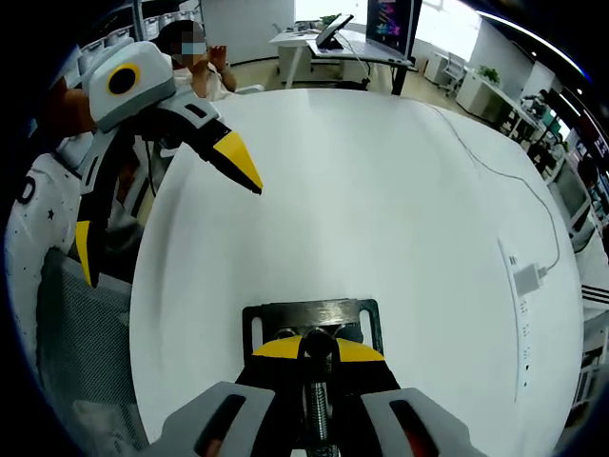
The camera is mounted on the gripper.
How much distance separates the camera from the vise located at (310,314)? 14.8 cm.
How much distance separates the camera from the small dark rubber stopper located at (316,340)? 11.8 cm.
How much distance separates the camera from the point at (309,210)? 24.2 cm.
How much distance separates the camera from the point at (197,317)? 18.4 cm.
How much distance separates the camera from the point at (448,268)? 21.1 cm.
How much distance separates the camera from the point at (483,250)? 22.1 cm.
